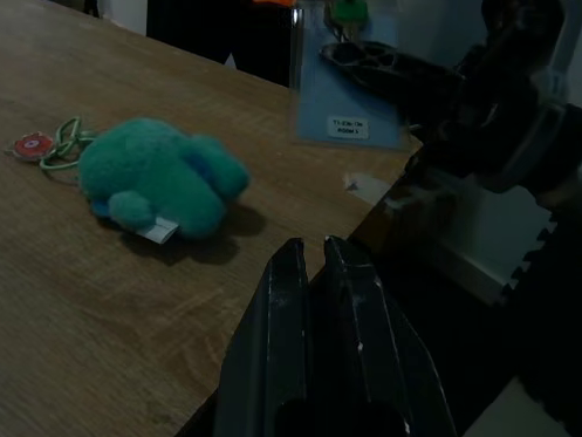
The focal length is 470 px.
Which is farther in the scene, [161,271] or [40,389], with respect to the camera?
[161,271]

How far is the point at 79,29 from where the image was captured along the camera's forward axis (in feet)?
1.845

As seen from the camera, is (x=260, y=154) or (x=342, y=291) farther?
(x=260, y=154)

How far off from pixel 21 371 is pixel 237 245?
127 mm

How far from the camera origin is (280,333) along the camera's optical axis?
0.074 metres

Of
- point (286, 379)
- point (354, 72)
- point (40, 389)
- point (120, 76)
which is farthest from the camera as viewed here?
point (120, 76)

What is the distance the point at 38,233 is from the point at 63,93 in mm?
206

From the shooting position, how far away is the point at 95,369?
0.654ft

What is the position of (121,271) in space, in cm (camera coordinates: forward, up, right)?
(24.7, -2.7, -8.9)

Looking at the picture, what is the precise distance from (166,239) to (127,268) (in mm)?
26

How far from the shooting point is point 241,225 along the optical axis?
29.6 cm

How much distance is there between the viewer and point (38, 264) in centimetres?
23.9

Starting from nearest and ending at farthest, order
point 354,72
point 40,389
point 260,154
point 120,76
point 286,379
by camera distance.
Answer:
point 286,379
point 40,389
point 354,72
point 260,154
point 120,76

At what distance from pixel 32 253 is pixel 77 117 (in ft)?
0.452

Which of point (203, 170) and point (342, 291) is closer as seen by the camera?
point (342, 291)

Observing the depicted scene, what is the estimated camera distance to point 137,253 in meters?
0.259

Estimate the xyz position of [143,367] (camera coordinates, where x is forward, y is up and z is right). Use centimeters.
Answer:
(20.5, -6.4, -6.4)

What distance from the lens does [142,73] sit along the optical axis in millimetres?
483

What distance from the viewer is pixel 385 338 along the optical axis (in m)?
0.073

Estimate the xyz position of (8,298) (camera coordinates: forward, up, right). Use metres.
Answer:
(0.219, -0.037, -0.133)

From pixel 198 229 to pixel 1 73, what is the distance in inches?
11.98

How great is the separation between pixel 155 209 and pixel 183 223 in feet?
0.058

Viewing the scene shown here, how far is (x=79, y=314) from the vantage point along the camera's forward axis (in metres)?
0.220
